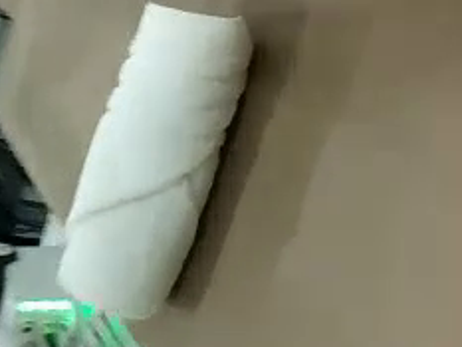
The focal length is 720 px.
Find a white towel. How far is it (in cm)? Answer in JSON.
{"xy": [149, 171], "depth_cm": 45.2}
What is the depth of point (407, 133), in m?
0.35
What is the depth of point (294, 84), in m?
0.43
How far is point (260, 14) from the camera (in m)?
0.48
